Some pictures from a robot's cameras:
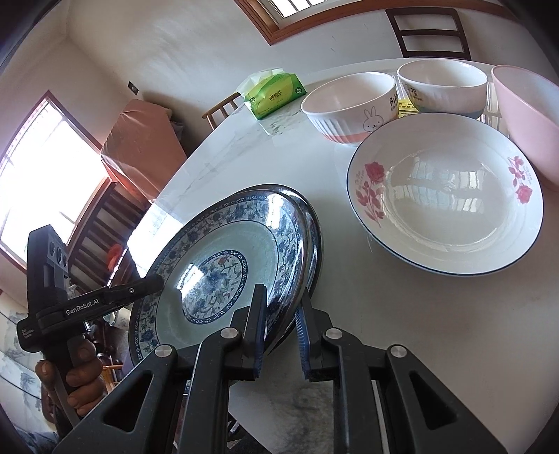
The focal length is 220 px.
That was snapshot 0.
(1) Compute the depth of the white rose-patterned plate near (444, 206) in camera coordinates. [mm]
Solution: approx. 135 millimetres
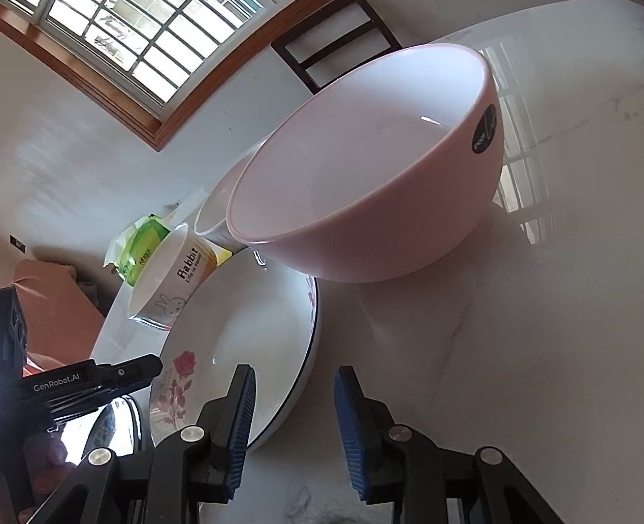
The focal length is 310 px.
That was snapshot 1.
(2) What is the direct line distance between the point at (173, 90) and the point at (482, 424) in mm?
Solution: approx. 1536 millimetres
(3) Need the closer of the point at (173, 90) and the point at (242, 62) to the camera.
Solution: the point at (242, 62)
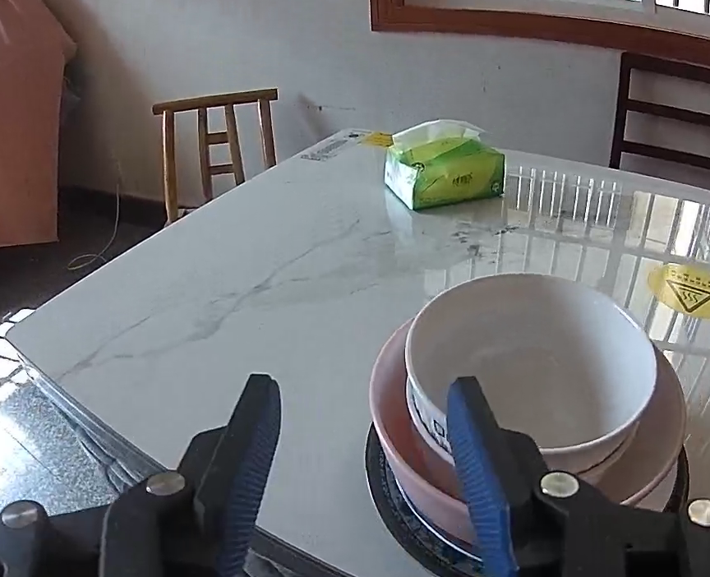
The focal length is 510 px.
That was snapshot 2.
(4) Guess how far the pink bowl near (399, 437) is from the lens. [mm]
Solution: approx. 220 millimetres
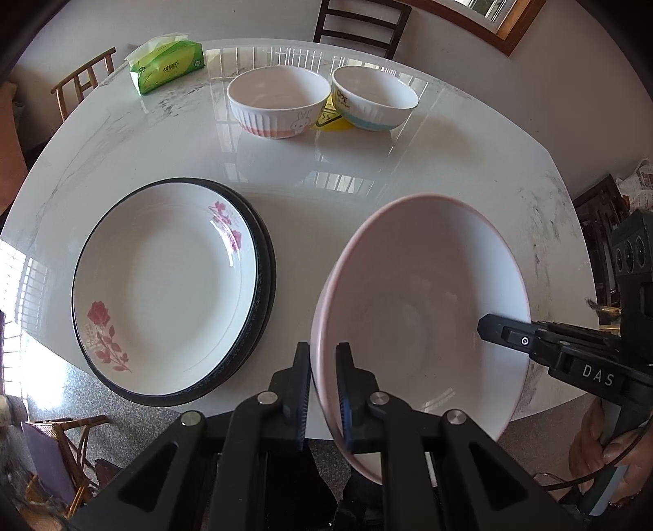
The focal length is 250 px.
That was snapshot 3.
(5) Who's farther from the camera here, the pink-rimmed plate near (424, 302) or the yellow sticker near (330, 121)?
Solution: the yellow sticker
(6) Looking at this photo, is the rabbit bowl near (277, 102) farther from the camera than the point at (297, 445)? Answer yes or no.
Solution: yes
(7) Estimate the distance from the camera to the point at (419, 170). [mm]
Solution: approx. 282 millimetres
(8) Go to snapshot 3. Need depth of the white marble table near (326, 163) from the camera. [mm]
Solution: approx. 258 millimetres
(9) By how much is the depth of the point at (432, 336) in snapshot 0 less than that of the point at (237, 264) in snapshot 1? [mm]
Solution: 148 millimetres
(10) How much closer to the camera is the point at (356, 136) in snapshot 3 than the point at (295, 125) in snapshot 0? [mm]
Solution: 56 millimetres
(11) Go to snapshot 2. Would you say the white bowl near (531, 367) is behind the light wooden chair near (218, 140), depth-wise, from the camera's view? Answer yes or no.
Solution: no
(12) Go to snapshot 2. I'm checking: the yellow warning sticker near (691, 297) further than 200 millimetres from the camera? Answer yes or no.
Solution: yes
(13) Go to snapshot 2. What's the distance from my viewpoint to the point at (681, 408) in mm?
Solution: approx. 196 millimetres
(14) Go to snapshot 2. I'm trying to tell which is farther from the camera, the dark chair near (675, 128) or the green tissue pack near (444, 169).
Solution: the dark chair
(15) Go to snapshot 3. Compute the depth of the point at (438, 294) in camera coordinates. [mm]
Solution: approx. 168 millimetres
